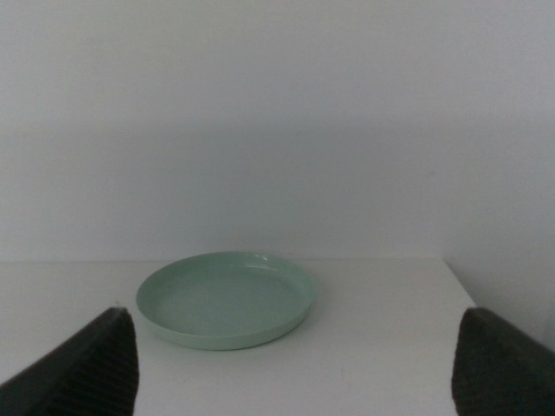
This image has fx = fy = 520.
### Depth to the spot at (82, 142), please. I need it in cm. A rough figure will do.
61

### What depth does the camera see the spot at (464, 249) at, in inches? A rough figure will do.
26

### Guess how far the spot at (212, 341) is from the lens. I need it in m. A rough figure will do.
0.47

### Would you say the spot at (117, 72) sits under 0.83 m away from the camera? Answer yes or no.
yes

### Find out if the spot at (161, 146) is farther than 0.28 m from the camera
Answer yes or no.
yes

